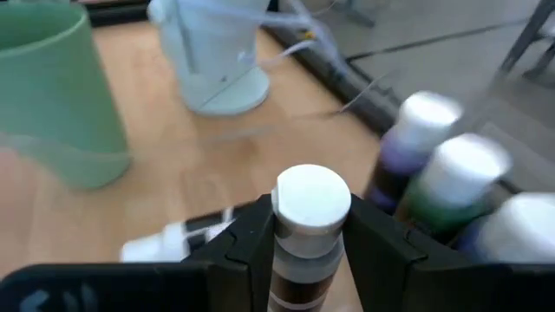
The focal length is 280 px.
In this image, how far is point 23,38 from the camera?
0.196 meters

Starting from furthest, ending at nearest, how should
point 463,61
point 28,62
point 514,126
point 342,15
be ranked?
point 342,15 > point 463,61 > point 514,126 > point 28,62

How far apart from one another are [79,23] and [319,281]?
205mm

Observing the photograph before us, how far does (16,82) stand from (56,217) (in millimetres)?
118

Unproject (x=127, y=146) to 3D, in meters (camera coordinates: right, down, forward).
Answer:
(-0.139, -0.010, 0.258)

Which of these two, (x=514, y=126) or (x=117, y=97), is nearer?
(x=117, y=97)

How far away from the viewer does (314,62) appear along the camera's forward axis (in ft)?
1.239

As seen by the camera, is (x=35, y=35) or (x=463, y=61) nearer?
(x=35, y=35)

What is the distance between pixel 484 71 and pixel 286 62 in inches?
93.72

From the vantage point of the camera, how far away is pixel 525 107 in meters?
1.813

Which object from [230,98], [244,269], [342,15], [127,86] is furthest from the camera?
[342,15]

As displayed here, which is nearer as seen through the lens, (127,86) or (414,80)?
(127,86)

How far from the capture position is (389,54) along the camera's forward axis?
2.304 m

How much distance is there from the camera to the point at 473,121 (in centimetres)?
170.2

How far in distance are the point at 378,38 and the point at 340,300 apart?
274.2 centimetres

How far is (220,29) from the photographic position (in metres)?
0.233

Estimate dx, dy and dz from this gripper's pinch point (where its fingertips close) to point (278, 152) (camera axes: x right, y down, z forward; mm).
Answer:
(-10, -24, 172)

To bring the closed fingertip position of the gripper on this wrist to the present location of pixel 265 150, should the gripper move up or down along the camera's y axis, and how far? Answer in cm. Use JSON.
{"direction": "up", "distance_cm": 2.6}

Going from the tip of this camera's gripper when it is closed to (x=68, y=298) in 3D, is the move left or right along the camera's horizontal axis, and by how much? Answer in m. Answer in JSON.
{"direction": "left", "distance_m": 0.038}

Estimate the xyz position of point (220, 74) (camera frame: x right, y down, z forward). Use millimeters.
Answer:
(-60, -86, 291)

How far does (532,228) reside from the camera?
10.5 cm

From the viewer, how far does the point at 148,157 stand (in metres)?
0.272

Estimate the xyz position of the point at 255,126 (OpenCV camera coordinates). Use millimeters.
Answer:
(-25, -33, 308)

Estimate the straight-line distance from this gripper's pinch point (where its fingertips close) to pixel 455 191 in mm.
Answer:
69

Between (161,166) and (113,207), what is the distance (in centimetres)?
5.3

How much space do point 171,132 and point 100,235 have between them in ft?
0.405

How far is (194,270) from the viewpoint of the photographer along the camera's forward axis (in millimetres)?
35
